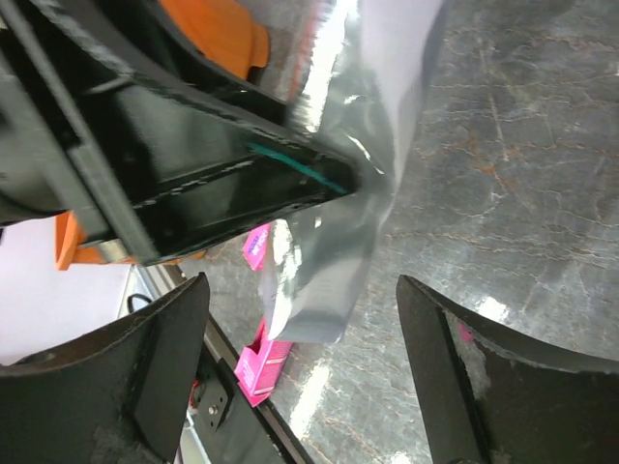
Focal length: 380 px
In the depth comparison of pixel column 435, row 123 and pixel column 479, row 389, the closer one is pixel column 479, row 389.
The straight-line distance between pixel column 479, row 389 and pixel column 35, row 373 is 3.2 inches.
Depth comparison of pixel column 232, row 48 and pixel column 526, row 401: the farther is pixel column 232, row 48.
